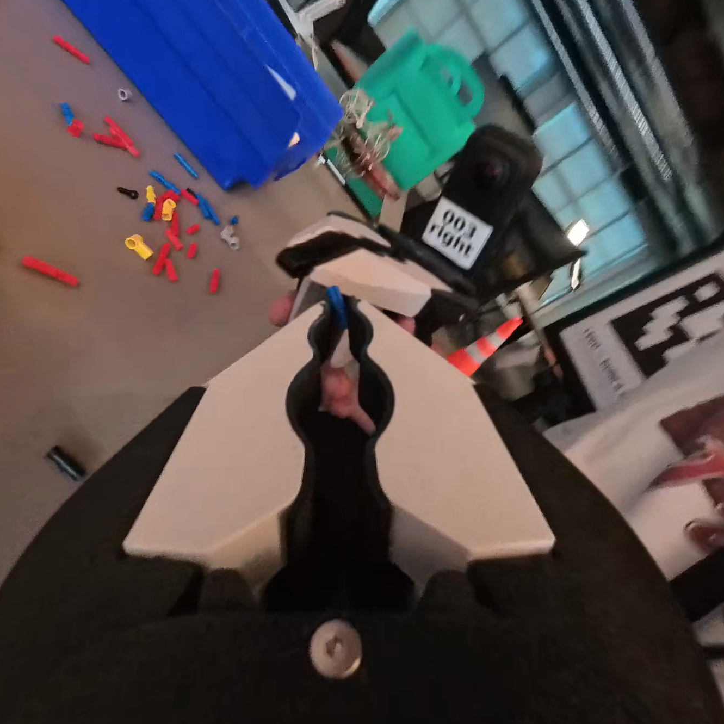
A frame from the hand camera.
[INFO] the spot at pixel (x=362, y=537) vs the single red pin at (x=49, y=271) closest: the single red pin at (x=49, y=271)
[INFO] distance the single red pin at (x=49, y=271) to the spot at pixel (x=132, y=237): 6.8 cm
[INFO] camera-to-spot at pixel (x=420, y=526) distance: 6.9 cm
[INFO] the spot at pixel (x=132, y=237) vs the spot at pixel (x=146, y=157) closest: the spot at pixel (x=132, y=237)
[INFO] the spot at pixel (x=642, y=39) observed depth: 434.4 cm
[INFO] viewer distance to the spot at pixel (x=607, y=591): 6.2 cm
